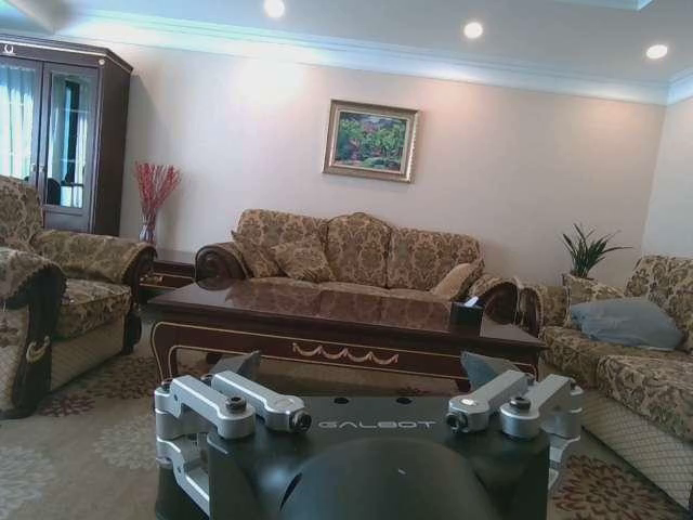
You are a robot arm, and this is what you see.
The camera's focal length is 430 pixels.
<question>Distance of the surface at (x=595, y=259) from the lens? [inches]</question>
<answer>139.9</answer>
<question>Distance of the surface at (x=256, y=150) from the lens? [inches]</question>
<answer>149.3</answer>
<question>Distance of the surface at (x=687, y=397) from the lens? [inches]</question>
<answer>59.3</answer>
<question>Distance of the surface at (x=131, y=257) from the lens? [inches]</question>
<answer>94.4</answer>
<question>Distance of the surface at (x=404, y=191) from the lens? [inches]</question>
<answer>150.8</answer>
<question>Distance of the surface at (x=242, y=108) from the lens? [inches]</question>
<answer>147.8</answer>
